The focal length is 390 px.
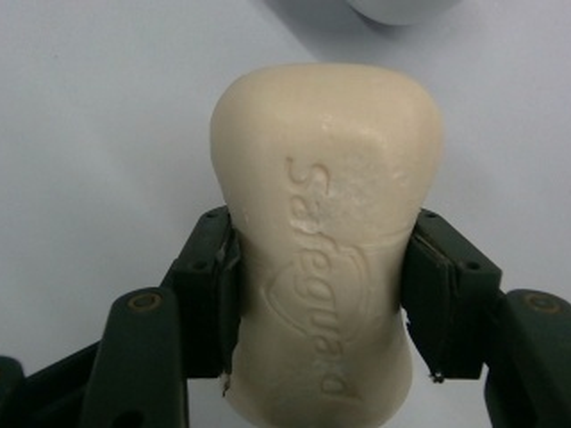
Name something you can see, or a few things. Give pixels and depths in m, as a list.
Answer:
- soap bar (327,222): 0.078 m

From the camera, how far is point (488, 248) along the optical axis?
190mm

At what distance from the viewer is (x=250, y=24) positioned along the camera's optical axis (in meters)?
0.192

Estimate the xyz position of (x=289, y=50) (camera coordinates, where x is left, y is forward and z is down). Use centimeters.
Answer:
(-0.2, 19.2, -8.1)

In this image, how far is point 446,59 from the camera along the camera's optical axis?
0.199m

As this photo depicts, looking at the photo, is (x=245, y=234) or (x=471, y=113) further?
(x=471, y=113)

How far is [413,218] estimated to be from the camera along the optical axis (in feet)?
0.279

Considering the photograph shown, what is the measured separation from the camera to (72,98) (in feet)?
0.594

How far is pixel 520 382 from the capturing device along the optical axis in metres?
0.061

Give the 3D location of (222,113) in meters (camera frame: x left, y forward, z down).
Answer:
(0.013, 0.083, -0.022)

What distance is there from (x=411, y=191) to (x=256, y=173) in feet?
0.106

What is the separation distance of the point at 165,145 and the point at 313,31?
3.67 inches

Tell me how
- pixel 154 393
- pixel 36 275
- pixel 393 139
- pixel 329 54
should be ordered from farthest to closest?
pixel 329 54, pixel 36 275, pixel 393 139, pixel 154 393

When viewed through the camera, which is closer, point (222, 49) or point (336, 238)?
point (336, 238)

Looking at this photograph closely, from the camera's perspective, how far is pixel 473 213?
0.628ft

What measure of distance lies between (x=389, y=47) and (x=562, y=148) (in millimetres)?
104

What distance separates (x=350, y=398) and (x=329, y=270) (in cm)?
3.1

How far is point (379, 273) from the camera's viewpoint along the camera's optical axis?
0.271 feet
